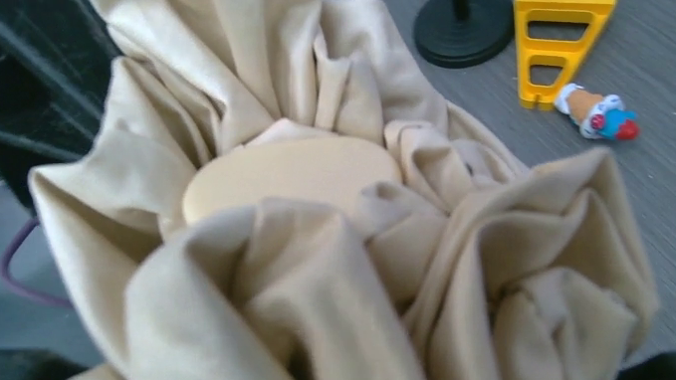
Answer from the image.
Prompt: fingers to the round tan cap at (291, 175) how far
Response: 3.0 in.

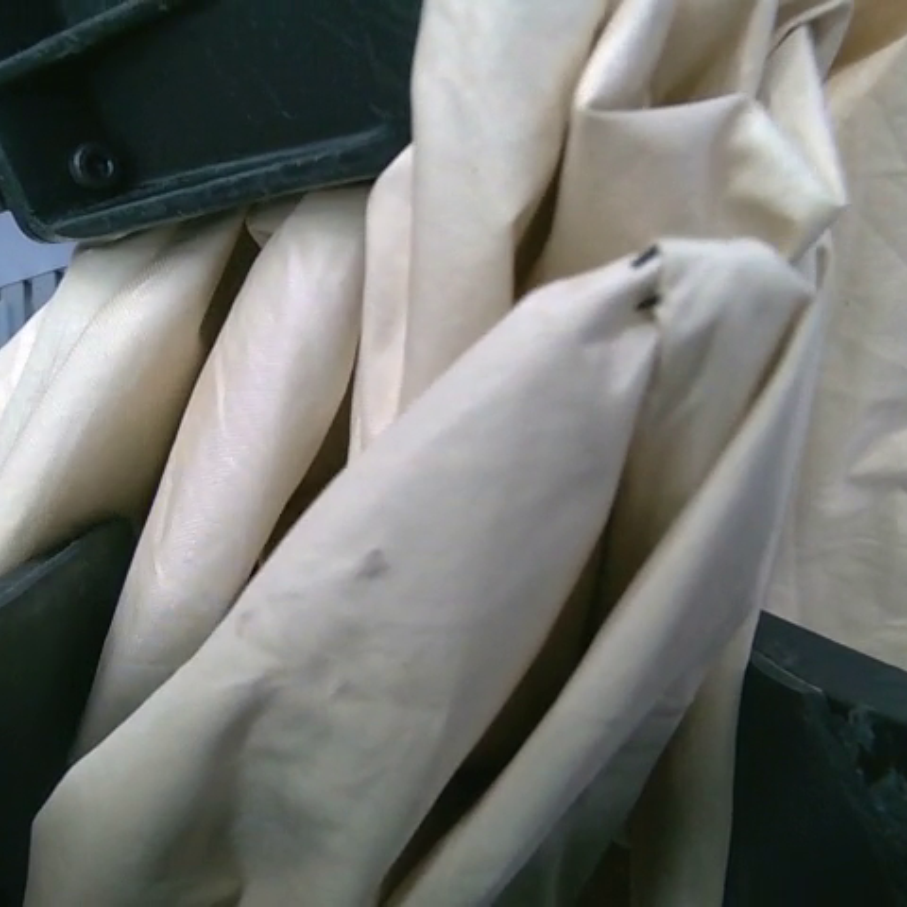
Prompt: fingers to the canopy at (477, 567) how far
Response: 3.1 in.

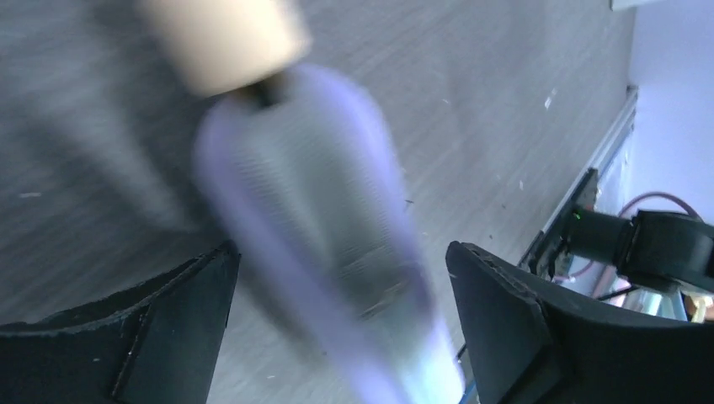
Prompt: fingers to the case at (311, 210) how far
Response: 1.5 in.

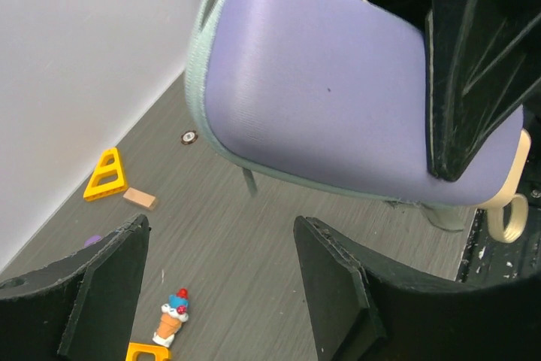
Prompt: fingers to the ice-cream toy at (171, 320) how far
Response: 14.1 in.

